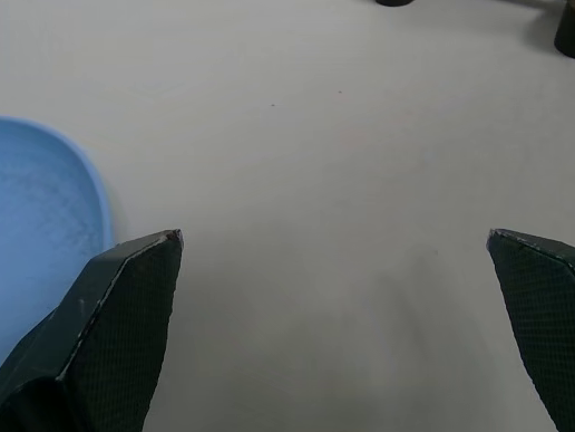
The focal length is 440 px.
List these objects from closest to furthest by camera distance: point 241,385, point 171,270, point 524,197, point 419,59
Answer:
point 171,270 → point 241,385 → point 524,197 → point 419,59

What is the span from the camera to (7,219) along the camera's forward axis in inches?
6.79

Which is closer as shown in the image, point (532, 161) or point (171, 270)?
point (171, 270)

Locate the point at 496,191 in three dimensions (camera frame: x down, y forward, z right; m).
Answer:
(-0.008, 0.147, 0.071)

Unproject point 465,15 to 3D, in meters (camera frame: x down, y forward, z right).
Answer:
(-0.099, 0.211, 0.087)

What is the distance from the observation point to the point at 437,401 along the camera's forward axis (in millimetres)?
108

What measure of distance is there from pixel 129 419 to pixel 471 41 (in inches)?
7.96

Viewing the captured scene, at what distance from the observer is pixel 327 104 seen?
188 mm

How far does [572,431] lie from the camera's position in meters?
0.072

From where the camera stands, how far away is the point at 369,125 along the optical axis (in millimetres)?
176

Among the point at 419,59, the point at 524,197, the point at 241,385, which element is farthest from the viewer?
the point at 419,59

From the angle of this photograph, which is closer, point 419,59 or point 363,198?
point 363,198

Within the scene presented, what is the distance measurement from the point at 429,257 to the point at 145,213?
101 mm

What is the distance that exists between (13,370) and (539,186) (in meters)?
0.151

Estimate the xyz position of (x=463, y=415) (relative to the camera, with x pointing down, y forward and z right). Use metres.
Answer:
(0.047, 0.103, 0.041)

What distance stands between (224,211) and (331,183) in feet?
0.131

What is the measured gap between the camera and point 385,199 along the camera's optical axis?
15.3cm

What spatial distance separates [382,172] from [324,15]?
11.6 centimetres

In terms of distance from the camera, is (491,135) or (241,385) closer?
(241,385)

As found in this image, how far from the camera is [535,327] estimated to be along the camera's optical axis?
8.3 cm

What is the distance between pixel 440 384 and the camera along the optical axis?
0.362ft

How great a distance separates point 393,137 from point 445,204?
37mm

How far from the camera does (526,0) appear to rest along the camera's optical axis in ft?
0.687
